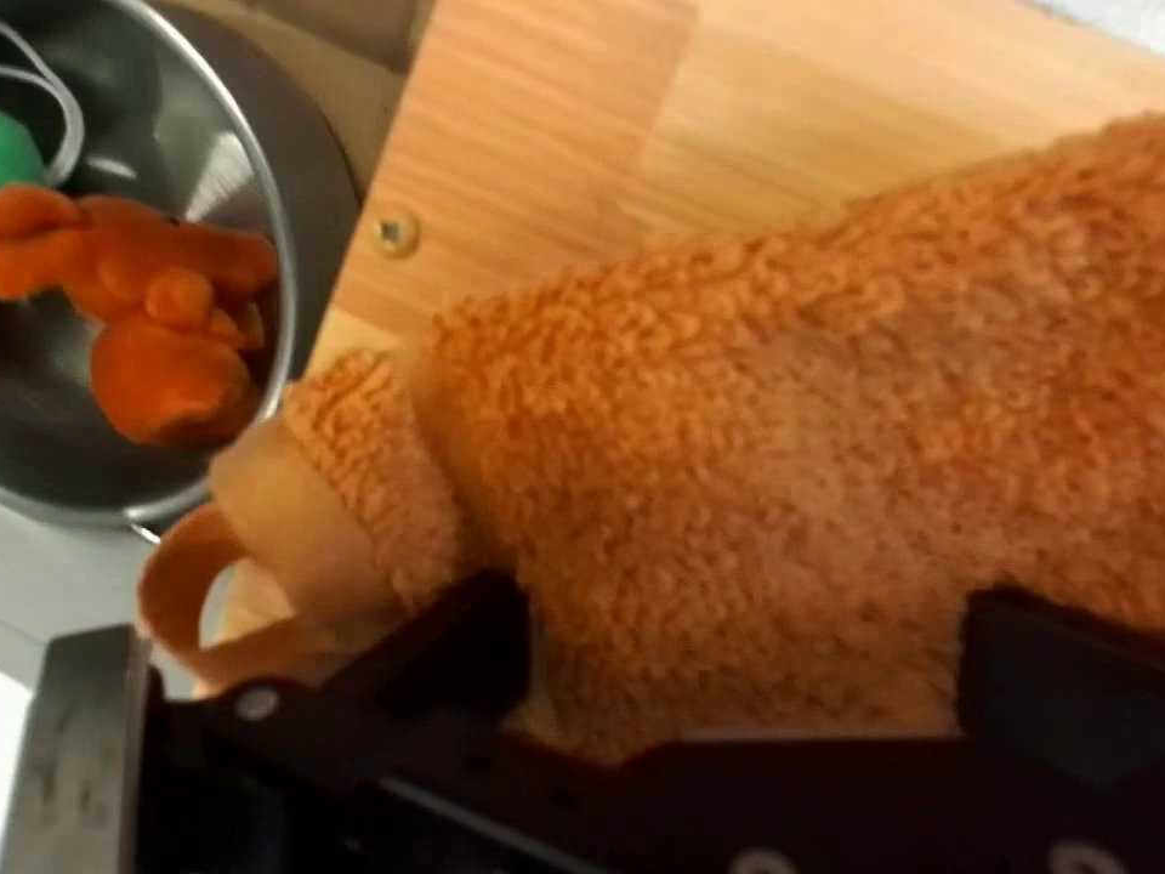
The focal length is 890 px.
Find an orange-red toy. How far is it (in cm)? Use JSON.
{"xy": [165, 277], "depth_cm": 21.2}
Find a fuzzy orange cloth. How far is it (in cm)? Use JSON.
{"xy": [765, 435], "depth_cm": 10.7}
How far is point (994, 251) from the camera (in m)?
0.099
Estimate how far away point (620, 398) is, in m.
0.108
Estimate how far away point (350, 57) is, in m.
0.222
